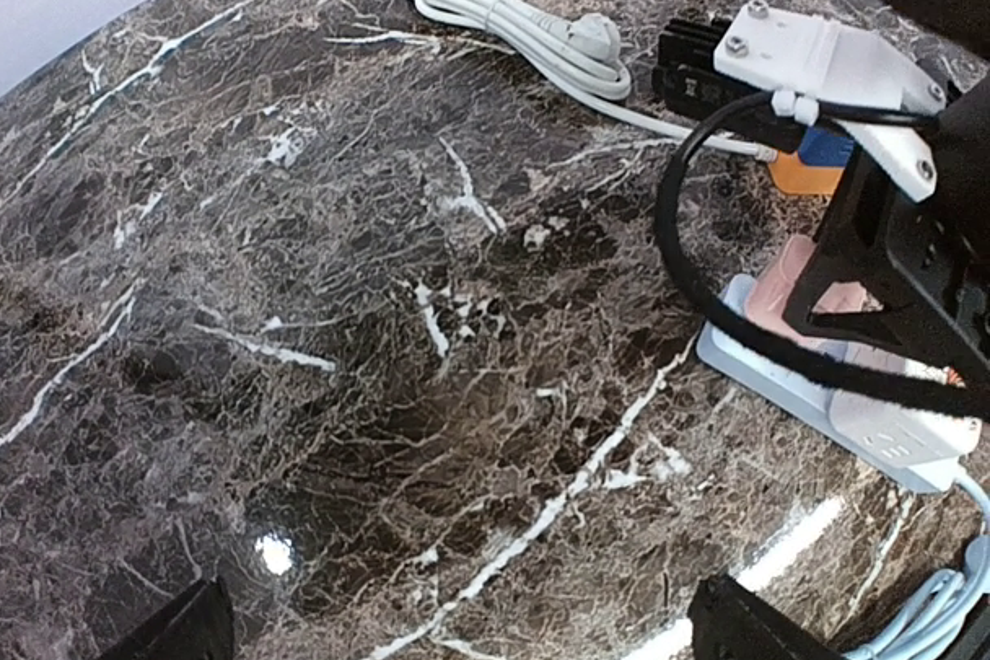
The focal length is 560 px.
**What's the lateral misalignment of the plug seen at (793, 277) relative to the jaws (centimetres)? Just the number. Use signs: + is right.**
13.5

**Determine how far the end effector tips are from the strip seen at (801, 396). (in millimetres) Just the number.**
214

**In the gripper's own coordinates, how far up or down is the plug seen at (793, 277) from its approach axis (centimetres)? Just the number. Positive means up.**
2.2

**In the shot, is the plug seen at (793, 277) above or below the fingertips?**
above

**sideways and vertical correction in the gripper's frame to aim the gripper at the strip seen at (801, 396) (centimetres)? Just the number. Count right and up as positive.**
16.2, -3.9

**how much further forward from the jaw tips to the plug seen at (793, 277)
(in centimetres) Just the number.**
12.8

